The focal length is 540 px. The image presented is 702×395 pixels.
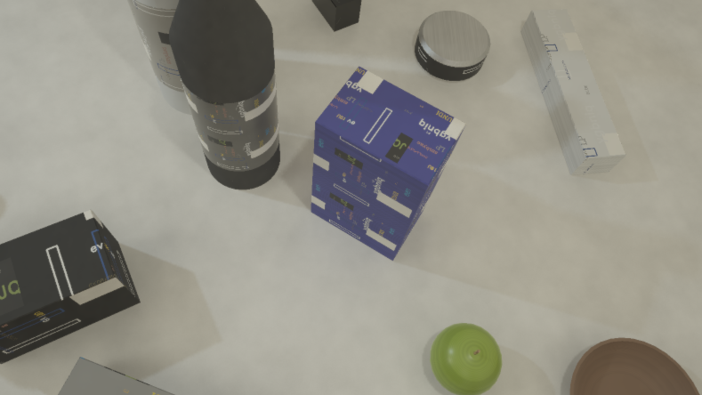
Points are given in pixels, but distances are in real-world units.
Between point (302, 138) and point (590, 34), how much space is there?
0.403 metres

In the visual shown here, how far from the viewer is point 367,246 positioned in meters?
0.539

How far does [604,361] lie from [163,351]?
1.314 ft

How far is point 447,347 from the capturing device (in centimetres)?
45.3

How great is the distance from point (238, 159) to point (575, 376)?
0.357m

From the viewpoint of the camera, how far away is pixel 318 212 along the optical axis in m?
0.537

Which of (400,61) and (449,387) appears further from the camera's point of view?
(400,61)

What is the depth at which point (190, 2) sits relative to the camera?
0.357 metres

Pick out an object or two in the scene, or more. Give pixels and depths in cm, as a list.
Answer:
- can (452,45): 61.7 cm
- box (40,288): 41.8 cm

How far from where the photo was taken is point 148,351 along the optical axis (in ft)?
1.568

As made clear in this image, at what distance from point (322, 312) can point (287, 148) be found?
18.1 centimetres

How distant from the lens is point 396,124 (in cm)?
40.6

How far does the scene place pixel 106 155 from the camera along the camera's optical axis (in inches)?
21.95

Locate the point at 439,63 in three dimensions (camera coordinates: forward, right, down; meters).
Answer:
(0.612, 0.101, -0.152)

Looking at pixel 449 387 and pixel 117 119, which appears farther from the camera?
pixel 117 119

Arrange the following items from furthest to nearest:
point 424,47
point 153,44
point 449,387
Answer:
point 424,47 → point 153,44 → point 449,387

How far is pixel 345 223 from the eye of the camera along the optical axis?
524 millimetres

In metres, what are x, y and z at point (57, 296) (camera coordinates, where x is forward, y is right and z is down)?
(0.416, -0.224, 0.076)
